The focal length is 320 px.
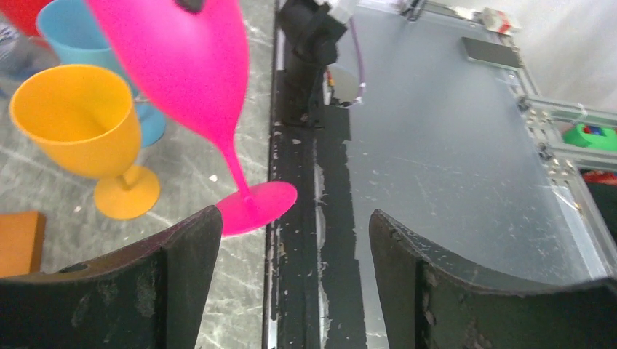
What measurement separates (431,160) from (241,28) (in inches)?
16.29

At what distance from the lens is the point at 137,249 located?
92 mm

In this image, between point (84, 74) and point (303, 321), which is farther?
point (303, 321)

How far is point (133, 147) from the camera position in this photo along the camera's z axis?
0.939ft

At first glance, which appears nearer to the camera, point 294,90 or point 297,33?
point 297,33

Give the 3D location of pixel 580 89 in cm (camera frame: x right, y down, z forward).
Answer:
(118.0, -37.6, 134.4)

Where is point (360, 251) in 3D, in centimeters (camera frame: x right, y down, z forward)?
(7.0, 9.9, 41.5)

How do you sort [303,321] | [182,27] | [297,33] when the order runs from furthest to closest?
[297,33], [303,321], [182,27]

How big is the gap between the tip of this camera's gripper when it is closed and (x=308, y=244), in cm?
26.6

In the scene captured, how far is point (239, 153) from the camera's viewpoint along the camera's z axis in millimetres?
449

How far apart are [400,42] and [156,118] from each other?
0.50m

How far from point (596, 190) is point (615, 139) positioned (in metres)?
0.12

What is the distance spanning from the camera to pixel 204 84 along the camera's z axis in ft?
0.59

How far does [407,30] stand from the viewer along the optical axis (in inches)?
26.85

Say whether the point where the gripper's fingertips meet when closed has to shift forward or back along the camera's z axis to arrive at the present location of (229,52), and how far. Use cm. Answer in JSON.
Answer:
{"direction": "forward", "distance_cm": 3.2}

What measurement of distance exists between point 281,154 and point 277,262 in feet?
0.51

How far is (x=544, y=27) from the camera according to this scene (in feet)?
3.34

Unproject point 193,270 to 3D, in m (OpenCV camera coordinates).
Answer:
(-0.041, 0.034, 0.111)

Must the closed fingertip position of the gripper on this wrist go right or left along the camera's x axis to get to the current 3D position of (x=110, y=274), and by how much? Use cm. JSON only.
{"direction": "left", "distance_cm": 3.9}

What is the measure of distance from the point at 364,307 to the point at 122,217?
0.31 metres

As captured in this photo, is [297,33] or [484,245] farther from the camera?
[484,245]

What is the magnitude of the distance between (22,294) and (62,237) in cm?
38.6

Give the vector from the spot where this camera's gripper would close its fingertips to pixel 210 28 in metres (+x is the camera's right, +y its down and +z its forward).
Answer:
(-0.046, -0.097, 0.018)

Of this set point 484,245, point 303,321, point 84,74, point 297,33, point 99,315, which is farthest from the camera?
point 484,245

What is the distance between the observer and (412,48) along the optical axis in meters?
0.65

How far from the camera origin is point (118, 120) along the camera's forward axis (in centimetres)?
31.7

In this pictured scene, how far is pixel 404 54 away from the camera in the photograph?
0.64 metres
